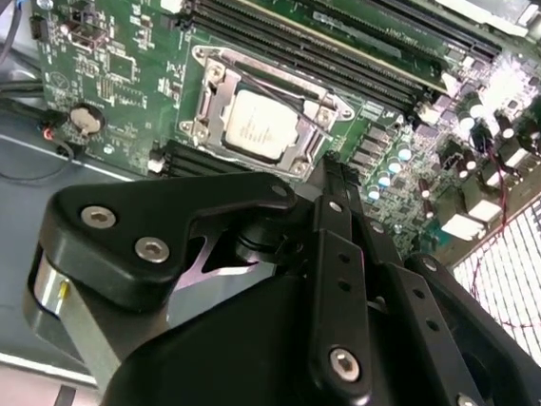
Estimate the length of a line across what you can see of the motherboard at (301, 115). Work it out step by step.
Real span ≈ 30.7 cm
Opposite edges: (65, 115), (537, 115)
Span in pixels = 537 - 65 = 472 px
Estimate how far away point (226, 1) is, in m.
0.193
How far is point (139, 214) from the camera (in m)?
0.079
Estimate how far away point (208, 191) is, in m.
0.097
